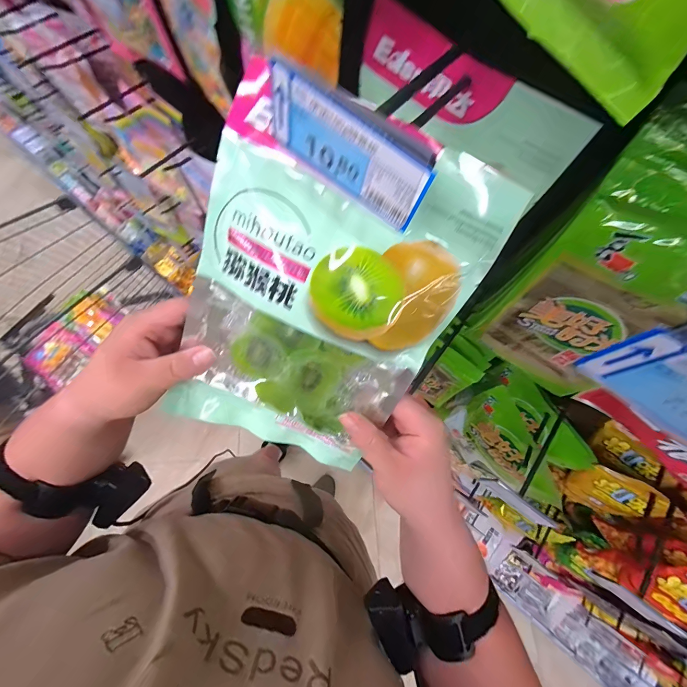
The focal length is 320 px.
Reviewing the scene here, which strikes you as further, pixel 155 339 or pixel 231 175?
pixel 155 339

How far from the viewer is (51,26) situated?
68.7cm

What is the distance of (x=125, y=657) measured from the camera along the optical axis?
0.188 meters

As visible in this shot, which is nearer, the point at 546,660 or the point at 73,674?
the point at 73,674

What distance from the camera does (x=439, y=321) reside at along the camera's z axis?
0.733 ft

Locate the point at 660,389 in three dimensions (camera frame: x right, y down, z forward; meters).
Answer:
(0.122, 0.018, 0.122)

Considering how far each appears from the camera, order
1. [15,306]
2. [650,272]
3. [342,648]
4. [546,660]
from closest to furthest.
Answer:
[650,272]
[342,648]
[15,306]
[546,660]

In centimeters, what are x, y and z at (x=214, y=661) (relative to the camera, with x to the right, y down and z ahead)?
(-8.6, 21.2, 21.3)

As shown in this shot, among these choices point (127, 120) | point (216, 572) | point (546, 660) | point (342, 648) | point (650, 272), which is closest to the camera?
point (650, 272)

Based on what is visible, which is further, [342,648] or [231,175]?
[342,648]

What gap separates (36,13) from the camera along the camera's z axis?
64.9 centimetres

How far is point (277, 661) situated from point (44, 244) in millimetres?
1352

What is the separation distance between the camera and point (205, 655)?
213mm

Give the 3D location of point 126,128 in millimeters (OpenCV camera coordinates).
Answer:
(-425, -420, 623)

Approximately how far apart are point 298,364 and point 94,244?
131.1 cm

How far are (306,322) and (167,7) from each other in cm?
46.5

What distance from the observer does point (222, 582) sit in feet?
0.909

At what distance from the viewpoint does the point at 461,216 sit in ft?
0.629

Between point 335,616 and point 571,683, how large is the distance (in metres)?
1.571

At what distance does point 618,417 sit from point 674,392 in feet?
0.981

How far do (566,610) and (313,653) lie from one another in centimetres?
135.7

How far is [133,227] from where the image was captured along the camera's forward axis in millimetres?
1509

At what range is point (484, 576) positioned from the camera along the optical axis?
289 mm
